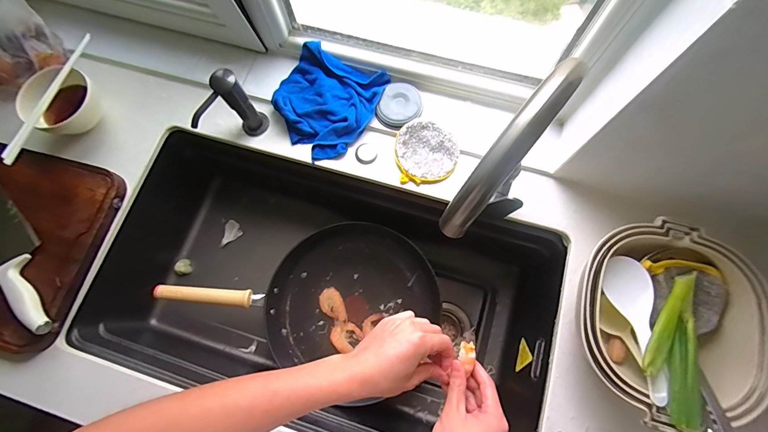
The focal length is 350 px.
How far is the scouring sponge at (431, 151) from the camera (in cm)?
58.1
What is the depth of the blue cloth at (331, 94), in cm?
59.1
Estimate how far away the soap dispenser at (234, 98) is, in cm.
55.8
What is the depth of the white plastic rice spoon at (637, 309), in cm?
44.0
